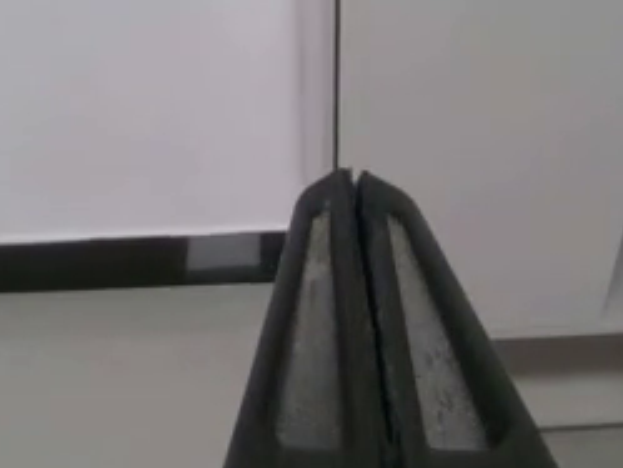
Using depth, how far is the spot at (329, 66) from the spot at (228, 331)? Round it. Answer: ~36 cm
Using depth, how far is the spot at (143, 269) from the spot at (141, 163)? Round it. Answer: ~11 cm
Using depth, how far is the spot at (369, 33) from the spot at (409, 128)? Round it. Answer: ~7 cm
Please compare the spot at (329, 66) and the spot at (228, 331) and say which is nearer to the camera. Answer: the spot at (329, 66)
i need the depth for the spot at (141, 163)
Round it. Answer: ~76 cm
